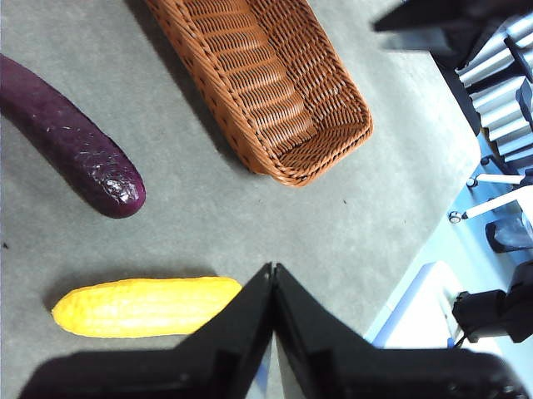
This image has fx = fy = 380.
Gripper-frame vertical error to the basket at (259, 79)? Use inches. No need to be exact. 2in up.
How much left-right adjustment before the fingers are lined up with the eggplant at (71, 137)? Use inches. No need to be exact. 5in to the left.
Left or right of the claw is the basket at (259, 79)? Left.
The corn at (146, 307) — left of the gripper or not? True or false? True.
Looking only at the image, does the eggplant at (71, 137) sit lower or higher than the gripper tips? Higher.
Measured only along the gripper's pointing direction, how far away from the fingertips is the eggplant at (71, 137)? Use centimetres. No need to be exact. Approximately 14cm.
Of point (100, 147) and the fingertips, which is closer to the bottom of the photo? The fingertips.
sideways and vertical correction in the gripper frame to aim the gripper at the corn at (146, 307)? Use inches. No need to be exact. 3in to the left; 3in down.
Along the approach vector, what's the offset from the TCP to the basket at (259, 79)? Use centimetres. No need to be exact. Approximately 33cm.
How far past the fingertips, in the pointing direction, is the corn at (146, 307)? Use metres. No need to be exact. Approximately 0.09m.
